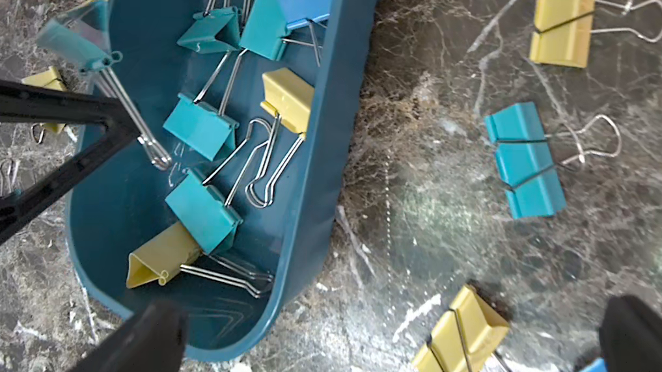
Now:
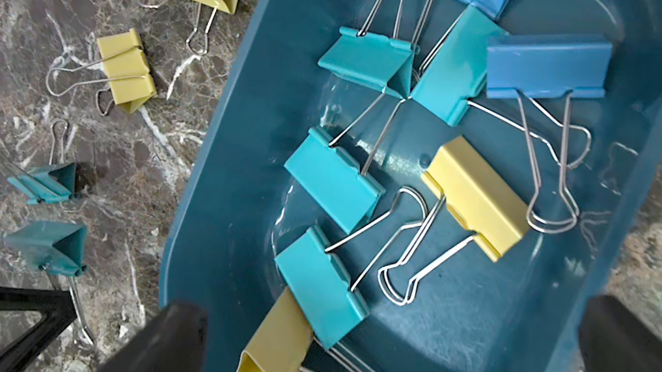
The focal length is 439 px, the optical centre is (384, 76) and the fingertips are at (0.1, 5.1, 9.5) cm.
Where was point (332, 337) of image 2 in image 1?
[212, 244]
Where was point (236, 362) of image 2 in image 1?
[127, 266]
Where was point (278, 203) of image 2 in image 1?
[170, 165]
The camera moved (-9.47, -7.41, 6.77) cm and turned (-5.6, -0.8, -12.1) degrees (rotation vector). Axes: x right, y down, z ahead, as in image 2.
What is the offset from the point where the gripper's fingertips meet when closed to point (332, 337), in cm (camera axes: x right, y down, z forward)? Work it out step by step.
In image 1: (212, 244)
Lens distortion: small
Without the rotation = (212, 244) rotated by (5.6, 0.8, 12.1) degrees = (198, 159)
Parallax in y = 159 - 337 = -178 px
Pixels from centre = 159 - 76 = 83 px
Depth = (focal length * move down - pixels from centre * move ahead) / parallax = (439 * (-7.41) - 83 * 6.77) / (-178) = (-3252.99 - 561.91) / (-178) = -3814.9 / (-178) = 21.4 cm
Right of the camera: about -2.6 cm
Down from the camera: about 11.9 cm
Offset = (right, down, depth) - fingertips = (-2.6, 11.9, 21.4) - (0.1, 5.1, 9.5) = (-2.7, 6.8, 11.9) cm
Between the fingers? no
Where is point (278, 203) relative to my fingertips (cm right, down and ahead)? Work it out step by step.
In image 1: (170, 165)
Lens distortion: small
Without the rotation = (170, 165) rotated by (5.6, 0.8, 12.1) degrees = (170, 76)
Parallax in y = 76 - 203 = -127 px
Pixels from centre = 76 - 76 = 0 px
Depth = (focal length * move down - pixels from centre * move ahead) / parallax = (439 * (-7.41) - 0 * 6.77) / (-127) = (-3252.99 - 0) / (-127) = -3252.99 / (-127) = 25.6 cm
Right of the camera: about -6.2 cm
Down from the camera: about 7.0 cm
Offset = (right, down, depth) - fingertips = (-6.2, 7.0, 25.6) - (0.1, 5.1, 9.5) = (-6.3, 1.9, 16.1) cm
Between the fingers? no
